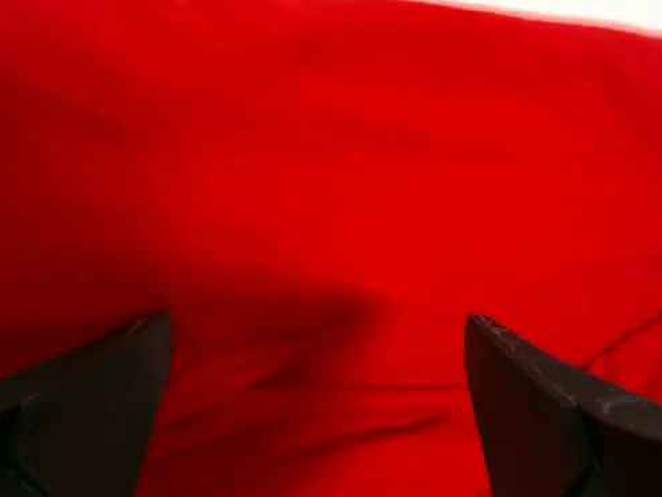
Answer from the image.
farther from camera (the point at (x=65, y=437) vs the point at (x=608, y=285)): point at (x=608, y=285)
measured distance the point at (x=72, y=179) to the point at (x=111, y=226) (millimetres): 15
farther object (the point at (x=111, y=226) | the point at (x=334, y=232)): point at (x=334, y=232)
